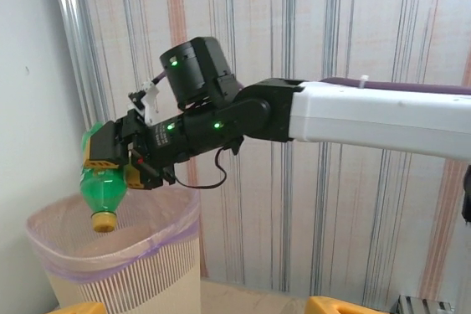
Q1. If the gripper swept sideways toward the green bottle @ x=104, y=190, which of its sides, left or right, would the gripper reach first, as seen from the camera?
[A] right
[B] left
A1. A

Q2. If the robot kept only the right half of the image, would the green bottle @ x=104, y=190 still be visible?
[A] no
[B] yes
A2. A

Q3. Would the bin @ x=132, y=280 mostly fit inside a crop of the image's right half?
[A] no
[B] yes
A3. A

